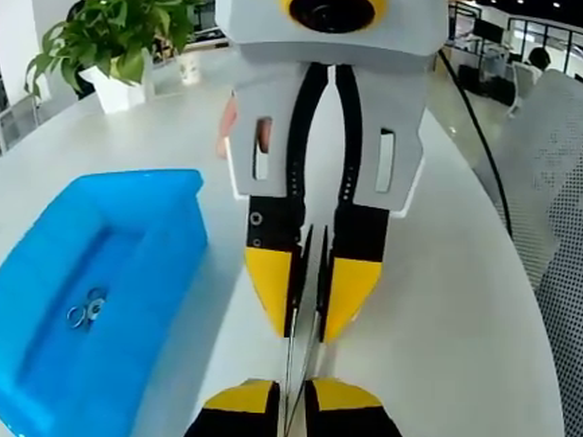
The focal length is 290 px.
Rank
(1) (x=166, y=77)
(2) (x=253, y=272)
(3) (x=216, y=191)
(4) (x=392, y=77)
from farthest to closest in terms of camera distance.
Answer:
(1) (x=166, y=77)
(3) (x=216, y=191)
(2) (x=253, y=272)
(4) (x=392, y=77)

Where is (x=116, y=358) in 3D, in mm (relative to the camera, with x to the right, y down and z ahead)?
(-74, 56, 92)

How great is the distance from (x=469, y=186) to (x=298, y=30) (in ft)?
0.782

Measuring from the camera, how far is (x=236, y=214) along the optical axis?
0.695ft

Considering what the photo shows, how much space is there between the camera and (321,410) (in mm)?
74

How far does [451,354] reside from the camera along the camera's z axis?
120 mm

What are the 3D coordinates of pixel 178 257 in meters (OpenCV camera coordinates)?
(-0.063, 0.021, 0.148)

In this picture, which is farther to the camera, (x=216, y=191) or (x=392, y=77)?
(x=216, y=191)

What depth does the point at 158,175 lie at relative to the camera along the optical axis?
16.6 cm

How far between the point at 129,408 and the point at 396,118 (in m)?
0.173

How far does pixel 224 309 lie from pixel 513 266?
0.203m

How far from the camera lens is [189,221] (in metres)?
0.156

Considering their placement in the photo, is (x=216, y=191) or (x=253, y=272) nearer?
(x=253, y=272)

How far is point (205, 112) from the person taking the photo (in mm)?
418

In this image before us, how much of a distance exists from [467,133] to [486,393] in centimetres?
313.7

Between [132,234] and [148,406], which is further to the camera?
[132,234]

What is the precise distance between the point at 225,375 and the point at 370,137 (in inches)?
4.91

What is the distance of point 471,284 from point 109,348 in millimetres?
201

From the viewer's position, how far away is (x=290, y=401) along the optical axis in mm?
108

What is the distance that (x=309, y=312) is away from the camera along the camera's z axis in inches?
5.73

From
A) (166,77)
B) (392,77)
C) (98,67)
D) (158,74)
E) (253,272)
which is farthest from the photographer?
(158,74)

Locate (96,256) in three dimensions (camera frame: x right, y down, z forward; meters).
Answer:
(-0.151, 0.024, 0.182)

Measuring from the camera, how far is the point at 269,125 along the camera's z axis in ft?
0.378
